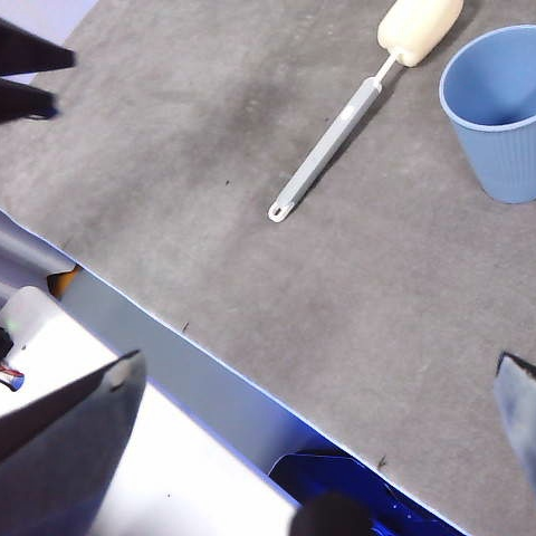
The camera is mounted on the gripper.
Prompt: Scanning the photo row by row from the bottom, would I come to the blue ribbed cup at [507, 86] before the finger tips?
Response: no

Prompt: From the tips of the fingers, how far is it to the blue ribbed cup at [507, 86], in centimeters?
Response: 29.4 cm

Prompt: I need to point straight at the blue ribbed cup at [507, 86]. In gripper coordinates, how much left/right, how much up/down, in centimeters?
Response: 12.8 cm to the right / 6.2 cm up

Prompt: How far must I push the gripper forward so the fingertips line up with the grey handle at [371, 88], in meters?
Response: 0.382 m

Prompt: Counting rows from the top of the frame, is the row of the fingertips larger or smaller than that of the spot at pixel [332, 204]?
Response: larger

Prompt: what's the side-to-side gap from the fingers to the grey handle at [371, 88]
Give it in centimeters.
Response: 4.5 cm to the right

